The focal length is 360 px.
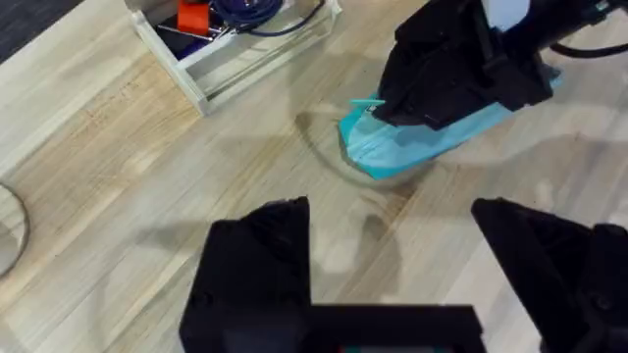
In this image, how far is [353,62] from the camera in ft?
1.365

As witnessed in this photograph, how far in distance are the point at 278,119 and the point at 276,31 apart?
92mm

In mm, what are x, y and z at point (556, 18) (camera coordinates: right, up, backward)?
(138, 91, -200)

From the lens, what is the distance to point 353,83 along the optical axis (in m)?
0.410

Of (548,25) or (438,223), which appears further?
(438,223)

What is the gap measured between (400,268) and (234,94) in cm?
25.4

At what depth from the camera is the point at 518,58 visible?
0.213 meters

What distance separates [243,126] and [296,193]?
91mm

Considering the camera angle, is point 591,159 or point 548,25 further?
point 591,159

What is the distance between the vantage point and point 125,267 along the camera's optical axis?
33.5 cm

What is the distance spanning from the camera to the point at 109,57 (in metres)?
0.373

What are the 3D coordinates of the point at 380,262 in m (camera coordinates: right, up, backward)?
(0.072, -0.086, -0.373)

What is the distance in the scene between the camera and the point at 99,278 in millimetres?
330

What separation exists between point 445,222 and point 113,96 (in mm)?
376

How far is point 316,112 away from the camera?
1.300 feet

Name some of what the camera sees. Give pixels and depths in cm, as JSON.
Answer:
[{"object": "white open tray", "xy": [235, 39], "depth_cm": 35.7}]

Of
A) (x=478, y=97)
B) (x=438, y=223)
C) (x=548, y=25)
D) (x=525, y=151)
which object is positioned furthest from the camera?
(x=525, y=151)

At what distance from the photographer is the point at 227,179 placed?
36.6 cm
